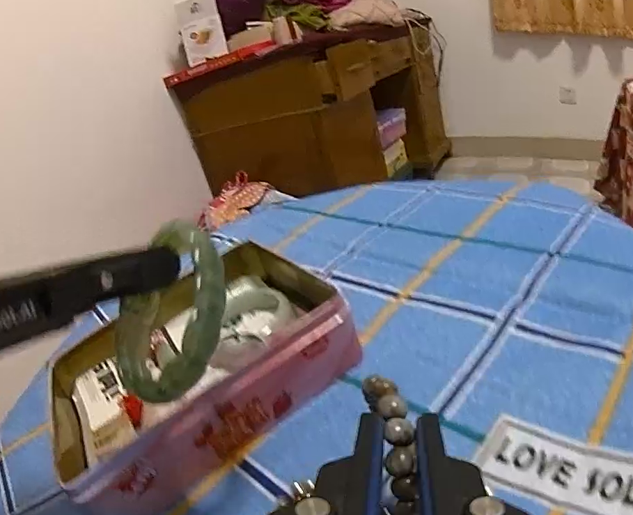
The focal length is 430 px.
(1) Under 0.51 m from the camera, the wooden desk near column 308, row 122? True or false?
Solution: False
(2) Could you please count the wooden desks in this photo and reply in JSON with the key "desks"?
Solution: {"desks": 1}
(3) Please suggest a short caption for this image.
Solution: Grippers holding a bangle and beads
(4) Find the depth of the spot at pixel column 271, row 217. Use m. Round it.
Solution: 0.48 m
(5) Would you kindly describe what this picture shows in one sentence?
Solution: Black grippers hold a green bangle and a string of dark beads above a blue plaid cloth, with an open pink tin of items nearby and a brown wooden desk in the background.
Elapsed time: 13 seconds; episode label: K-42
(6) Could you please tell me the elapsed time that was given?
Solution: 13 seconds
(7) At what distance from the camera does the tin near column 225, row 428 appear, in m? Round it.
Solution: 0.21 m
